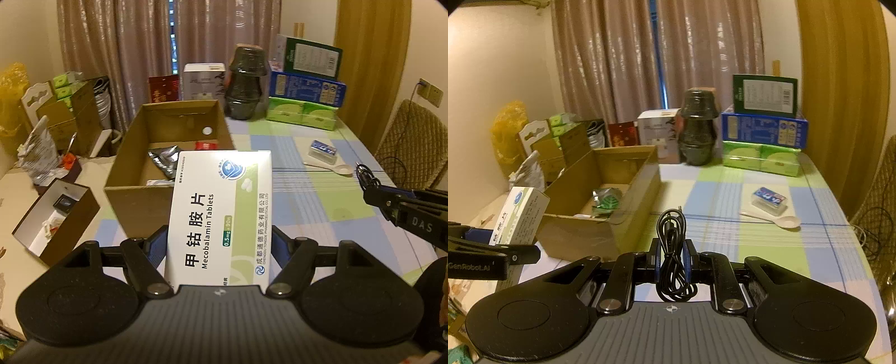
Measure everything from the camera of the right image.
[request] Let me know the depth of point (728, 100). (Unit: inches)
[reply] roughly 57.6 inches
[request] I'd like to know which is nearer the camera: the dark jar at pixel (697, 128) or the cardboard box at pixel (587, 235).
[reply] the cardboard box
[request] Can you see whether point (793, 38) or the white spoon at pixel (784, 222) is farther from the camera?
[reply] point (793, 38)
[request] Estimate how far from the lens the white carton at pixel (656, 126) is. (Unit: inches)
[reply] roughly 27.3 inches
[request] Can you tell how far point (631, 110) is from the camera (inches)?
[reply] roughly 67.2 inches
